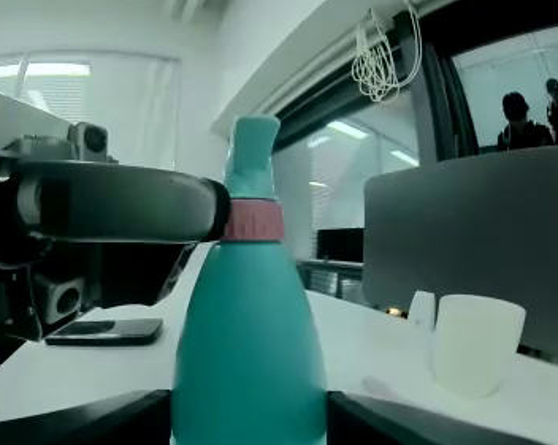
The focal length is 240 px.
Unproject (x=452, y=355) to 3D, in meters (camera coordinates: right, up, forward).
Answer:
(0.157, -0.107, 0.168)

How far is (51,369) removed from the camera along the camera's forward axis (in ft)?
0.50

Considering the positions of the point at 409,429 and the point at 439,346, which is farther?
the point at 439,346

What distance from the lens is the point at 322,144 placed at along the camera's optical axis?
1739 mm

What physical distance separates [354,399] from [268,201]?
0.250 ft

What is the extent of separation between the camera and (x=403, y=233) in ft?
1.26

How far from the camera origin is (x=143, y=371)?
0.607 feet

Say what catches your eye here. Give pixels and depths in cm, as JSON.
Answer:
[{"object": "pink collar", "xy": [251, 220], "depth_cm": 8.3}]

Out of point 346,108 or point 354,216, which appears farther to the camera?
point 354,216

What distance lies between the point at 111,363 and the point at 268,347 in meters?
0.24

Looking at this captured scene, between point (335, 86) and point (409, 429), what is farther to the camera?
point (335, 86)

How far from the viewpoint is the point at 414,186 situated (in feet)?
1.21

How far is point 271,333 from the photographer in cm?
7.0

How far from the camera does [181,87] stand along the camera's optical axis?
161.9 cm

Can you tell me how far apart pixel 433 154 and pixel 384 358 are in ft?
2.23

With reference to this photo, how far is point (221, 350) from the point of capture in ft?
0.22

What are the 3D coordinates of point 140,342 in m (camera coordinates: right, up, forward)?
(-0.175, -0.148, 0.246)

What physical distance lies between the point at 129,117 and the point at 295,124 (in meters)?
1.13
